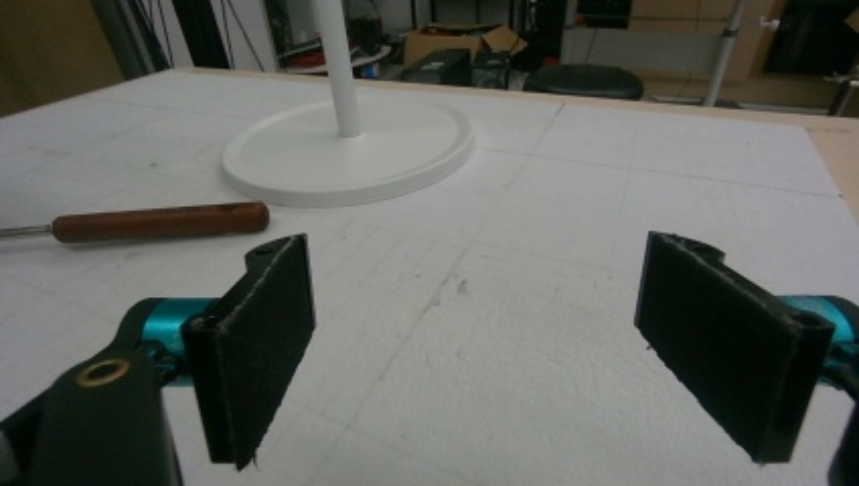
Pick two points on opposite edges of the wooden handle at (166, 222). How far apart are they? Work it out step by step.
True size ≈ 12.2 cm
Endpoints: (53, 231), (268, 215)
Size in the image = √((268 - 53)² + (231 - 215)²) = 216 px
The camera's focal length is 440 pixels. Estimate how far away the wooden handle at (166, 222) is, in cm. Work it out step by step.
Depth = focal length · true size / size in the image = 440 · 12.2 / 216 = 24.9 cm
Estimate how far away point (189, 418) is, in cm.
16.9
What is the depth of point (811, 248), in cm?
23.3
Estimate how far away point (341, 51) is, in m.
0.331
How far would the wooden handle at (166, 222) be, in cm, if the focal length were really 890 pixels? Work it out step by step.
Depth = focal length · true size / size in the image = 890 · 12.2 / 216 = 50.3 cm
